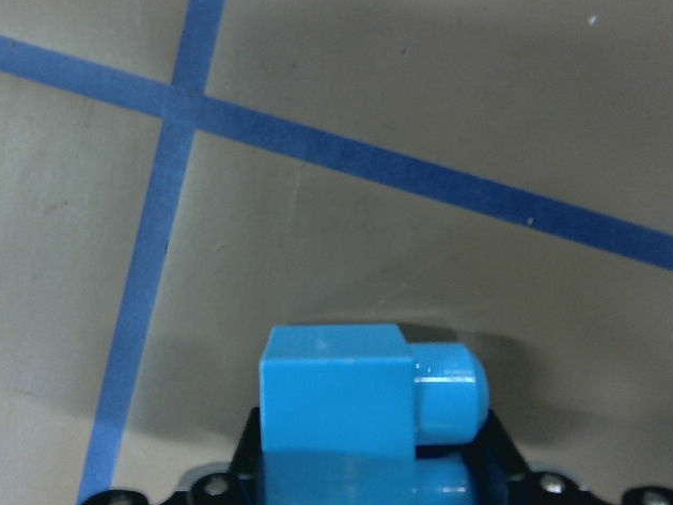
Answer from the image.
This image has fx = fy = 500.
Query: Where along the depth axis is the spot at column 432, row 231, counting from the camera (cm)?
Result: 14.7 cm.
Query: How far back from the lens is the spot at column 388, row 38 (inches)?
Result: 5.5 in.
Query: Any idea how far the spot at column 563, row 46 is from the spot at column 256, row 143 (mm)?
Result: 91 mm.
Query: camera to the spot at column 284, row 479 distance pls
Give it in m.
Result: 0.120 m.
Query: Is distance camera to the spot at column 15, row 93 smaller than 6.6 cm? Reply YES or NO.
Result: NO.
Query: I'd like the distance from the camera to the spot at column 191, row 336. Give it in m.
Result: 0.153 m.
